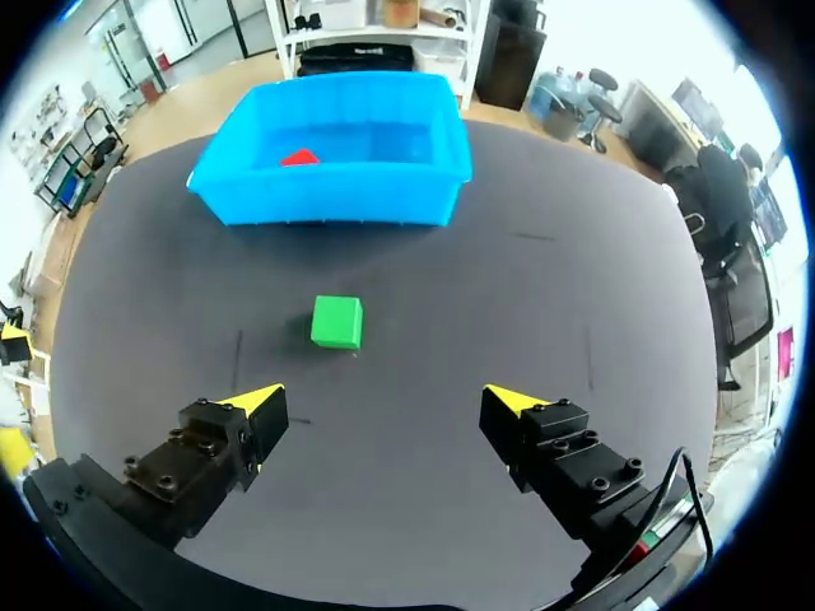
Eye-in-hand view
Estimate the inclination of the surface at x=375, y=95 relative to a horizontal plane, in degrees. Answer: Approximately 87 deg.
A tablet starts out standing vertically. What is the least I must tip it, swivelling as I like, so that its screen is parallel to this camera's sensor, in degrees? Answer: Approximately 72 deg.
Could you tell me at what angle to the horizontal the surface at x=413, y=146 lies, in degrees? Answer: Approximately 1 deg.
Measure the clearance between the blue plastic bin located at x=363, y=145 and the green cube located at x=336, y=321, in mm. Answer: Approximately 73 mm.
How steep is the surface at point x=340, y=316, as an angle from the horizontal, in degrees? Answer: Approximately 4 deg.
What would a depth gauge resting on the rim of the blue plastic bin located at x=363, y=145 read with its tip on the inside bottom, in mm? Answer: Approximately 70 mm.
